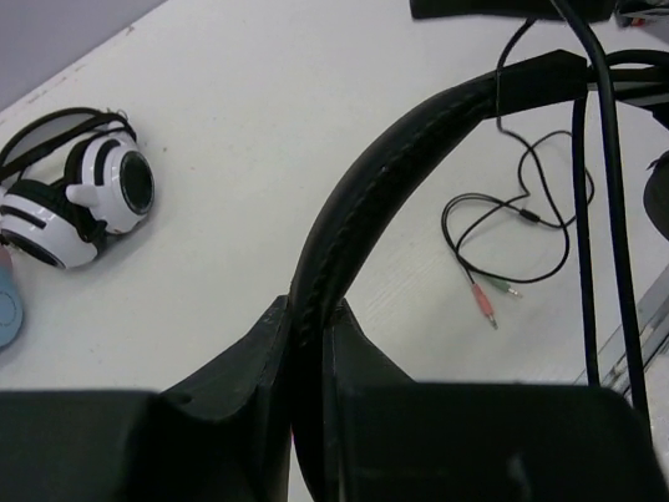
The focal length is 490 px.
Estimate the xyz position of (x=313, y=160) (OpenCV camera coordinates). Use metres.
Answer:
(-0.024, -0.103, 0.553)

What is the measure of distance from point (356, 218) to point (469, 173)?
17.87 inches

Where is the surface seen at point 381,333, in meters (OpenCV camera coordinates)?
(0.045, 0.079, 0.467)

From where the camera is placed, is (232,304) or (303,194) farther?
(303,194)

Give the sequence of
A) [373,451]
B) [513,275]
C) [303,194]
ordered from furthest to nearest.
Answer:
[303,194] → [513,275] → [373,451]

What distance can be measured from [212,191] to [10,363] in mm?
265

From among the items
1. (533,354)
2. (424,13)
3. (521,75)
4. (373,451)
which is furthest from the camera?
(533,354)

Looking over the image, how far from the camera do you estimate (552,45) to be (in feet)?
2.000

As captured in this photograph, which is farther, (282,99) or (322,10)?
(322,10)

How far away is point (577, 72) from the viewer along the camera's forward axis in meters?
0.111

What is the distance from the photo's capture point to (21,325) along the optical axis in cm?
48.7

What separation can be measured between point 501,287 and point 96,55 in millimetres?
587

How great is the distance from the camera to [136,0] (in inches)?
25.54

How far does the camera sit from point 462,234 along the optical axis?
0.506 m

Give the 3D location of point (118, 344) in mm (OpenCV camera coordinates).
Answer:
(-212, 92, 475)

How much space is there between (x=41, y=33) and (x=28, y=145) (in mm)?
154

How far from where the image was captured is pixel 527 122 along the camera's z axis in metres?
0.561

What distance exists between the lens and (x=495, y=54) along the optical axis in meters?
0.606

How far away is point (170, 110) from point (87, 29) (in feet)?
0.556

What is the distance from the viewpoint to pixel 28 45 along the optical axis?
0.584m

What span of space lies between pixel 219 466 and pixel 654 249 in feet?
1.813

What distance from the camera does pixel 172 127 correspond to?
0.583 meters
